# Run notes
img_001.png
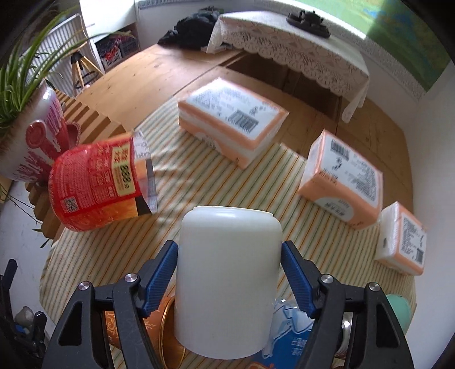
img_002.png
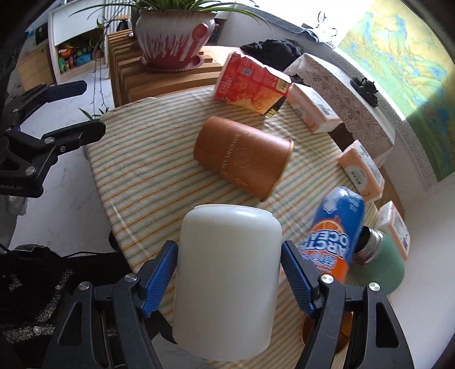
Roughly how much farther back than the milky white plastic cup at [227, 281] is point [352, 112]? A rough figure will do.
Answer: 0.59 meters
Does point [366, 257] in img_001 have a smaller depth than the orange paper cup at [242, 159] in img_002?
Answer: no
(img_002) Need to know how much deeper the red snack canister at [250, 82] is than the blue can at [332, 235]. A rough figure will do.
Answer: 0.05 meters
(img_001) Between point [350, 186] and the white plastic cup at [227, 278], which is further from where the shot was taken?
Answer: point [350, 186]
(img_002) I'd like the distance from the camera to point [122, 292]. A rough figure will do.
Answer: 0.06 meters
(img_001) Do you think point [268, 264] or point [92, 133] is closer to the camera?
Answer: point [268, 264]
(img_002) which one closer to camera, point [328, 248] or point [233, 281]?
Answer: point [233, 281]
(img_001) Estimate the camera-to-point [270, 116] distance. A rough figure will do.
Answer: 0.18 meters
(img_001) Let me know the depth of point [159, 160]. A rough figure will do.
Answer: 0.20 meters
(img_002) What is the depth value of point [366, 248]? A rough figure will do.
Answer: 0.16 meters
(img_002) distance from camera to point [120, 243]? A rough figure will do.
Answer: 0.14 meters
